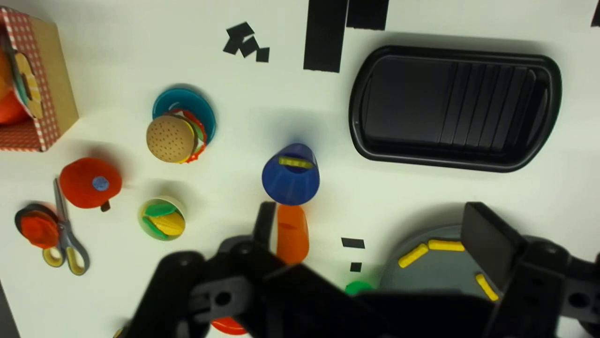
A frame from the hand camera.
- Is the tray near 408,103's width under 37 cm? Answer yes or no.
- Yes
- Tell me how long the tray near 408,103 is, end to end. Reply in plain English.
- The real-world length of the tray near 408,103 comes to approximately 26.0 cm.
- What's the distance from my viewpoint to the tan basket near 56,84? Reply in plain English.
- The z-distance from the camera to the tan basket near 56,84 is 49.6 cm.
